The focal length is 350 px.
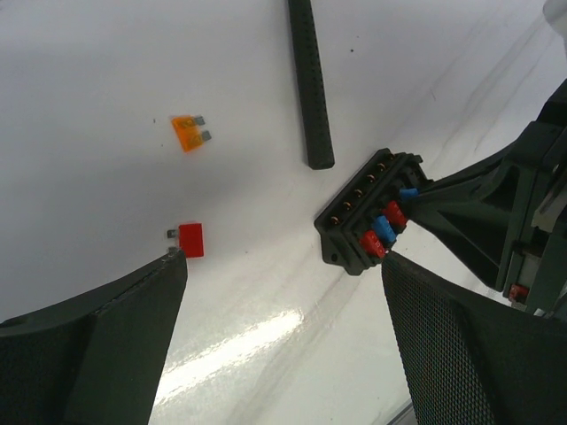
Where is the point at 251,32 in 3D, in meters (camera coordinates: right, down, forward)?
(-0.021, -0.118, 0.223)

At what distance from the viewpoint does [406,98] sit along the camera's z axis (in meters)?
0.304

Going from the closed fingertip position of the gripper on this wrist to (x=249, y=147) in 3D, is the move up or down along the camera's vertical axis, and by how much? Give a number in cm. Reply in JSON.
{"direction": "up", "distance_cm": 6.0}

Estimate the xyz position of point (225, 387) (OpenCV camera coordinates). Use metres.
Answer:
(-0.034, 0.101, 0.201)

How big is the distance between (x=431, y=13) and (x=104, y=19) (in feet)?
0.972

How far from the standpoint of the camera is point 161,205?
0.187 metres

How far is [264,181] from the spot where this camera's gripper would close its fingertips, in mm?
83

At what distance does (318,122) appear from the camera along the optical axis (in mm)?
233

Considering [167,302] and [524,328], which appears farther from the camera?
[167,302]

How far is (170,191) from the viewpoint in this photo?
190mm

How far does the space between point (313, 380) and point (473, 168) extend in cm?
16.8

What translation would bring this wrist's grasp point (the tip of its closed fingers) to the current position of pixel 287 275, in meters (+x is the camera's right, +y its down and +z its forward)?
(0.009, 0.023, 0.078)

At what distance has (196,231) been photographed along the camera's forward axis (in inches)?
7.61

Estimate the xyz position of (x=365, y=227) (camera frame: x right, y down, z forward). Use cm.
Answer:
(5.4, 0.9, 23.0)

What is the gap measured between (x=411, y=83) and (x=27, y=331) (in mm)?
326

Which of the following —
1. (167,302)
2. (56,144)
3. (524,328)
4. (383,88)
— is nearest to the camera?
(524,328)

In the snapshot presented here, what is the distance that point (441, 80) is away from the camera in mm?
335

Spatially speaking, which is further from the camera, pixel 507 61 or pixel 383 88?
pixel 507 61

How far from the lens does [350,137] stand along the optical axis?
26.5 centimetres

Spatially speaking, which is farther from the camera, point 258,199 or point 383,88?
point 383,88

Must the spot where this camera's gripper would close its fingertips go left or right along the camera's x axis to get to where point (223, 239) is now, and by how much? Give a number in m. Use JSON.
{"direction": "left", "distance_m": 0.029}

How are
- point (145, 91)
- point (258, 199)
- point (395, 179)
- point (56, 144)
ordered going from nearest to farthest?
point (56, 144) < point (145, 91) < point (258, 199) < point (395, 179)

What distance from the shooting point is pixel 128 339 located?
0.098 meters

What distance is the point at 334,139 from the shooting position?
256 mm

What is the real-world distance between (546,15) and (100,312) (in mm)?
646

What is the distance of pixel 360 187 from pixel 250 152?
8.5 cm

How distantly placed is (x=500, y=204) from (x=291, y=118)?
137 millimetres
